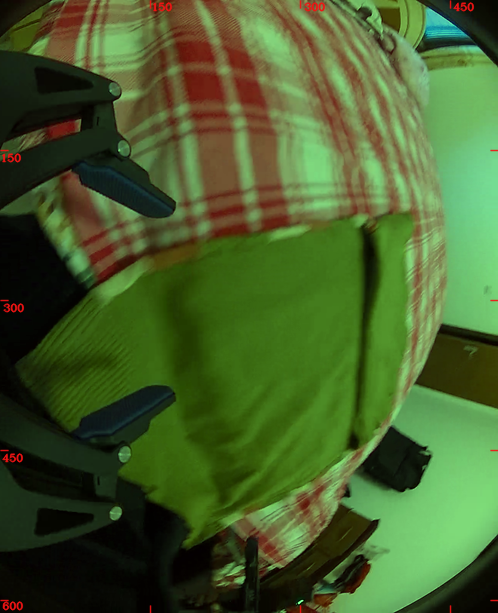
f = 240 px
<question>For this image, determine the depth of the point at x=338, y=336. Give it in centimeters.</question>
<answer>24.3</answer>
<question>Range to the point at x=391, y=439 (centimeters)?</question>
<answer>140.8</answer>
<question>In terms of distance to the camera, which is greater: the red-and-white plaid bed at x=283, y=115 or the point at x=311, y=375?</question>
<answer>point at x=311, y=375</answer>
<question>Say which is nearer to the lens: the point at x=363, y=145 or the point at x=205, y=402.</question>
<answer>point at x=205, y=402</answer>
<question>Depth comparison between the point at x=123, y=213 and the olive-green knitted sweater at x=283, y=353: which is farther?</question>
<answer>olive-green knitted sweater at x=283, y=353</answer>
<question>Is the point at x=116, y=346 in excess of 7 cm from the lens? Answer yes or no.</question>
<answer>yes</answer>
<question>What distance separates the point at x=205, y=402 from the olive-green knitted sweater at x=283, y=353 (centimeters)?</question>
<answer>8.2</answer>
